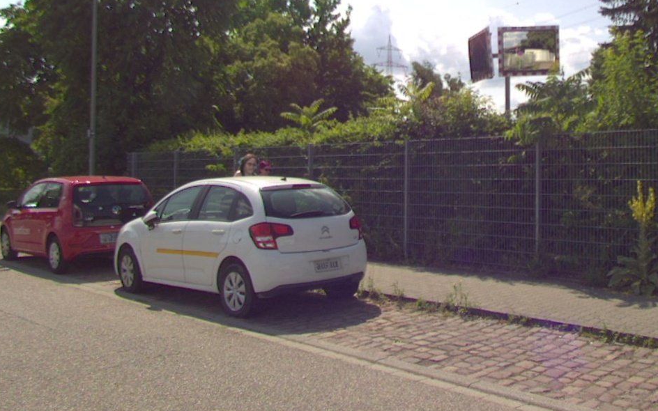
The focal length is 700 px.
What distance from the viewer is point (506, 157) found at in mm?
10119

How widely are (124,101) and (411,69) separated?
158ft

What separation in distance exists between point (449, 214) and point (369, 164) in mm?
1899

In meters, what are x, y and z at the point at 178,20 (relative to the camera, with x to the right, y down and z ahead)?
(-4.88, -5.95, 23.45)

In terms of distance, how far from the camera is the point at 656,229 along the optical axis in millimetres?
7990

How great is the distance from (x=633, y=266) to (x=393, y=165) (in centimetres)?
448

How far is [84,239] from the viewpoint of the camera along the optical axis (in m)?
11.3

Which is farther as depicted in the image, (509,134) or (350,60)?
(350,60)

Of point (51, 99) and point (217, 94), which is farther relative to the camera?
point (51, 99)

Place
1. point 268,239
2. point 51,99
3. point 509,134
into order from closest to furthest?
point 268,239, point 509,134, point 51,99

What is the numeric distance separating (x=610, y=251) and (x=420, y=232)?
3.40m

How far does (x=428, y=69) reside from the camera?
2629 inches

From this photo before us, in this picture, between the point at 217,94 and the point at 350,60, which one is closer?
the point at 217,94

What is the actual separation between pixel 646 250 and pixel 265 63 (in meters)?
19.2

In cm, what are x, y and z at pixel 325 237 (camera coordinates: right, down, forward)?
(-2, 35, 792)

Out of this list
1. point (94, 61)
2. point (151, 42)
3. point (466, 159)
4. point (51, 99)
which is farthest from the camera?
point (51, 99)

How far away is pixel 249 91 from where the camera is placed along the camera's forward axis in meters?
27.5

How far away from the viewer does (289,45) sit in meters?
28.0

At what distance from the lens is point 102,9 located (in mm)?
22064

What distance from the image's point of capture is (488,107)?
427 inches

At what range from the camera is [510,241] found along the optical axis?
10.2m

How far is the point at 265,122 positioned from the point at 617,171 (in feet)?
57.9

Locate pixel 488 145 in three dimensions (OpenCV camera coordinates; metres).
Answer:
(2.42, -0.88, 10.35)
